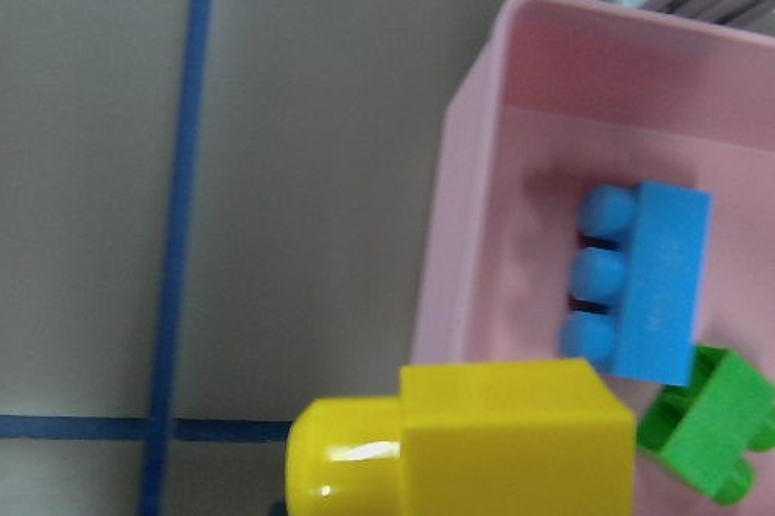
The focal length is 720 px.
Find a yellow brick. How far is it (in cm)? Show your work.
Location: (476, 496)
Opposite edges: (287, 502), (631, 502)
Apparent span = 631 - 287 = 344 px
Actual span ≈ 6.1 cm
Distance = focal length × actual span / apparent span = 720 × 6.1 / 344 = 12.8 cm
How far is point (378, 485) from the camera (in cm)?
13.3
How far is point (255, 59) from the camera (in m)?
0.348
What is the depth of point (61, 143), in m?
0.330
